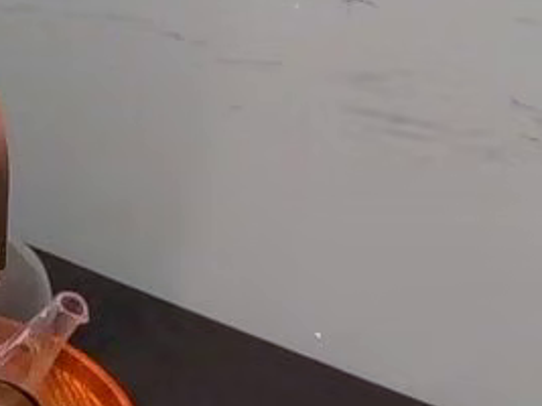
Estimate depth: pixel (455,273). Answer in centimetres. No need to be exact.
46 centimetres, roughly.

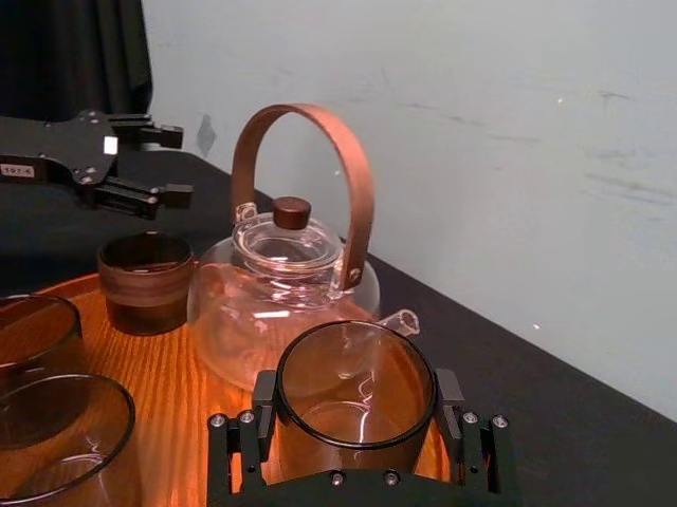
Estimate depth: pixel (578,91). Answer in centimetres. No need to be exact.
33 centimetres, roughly.

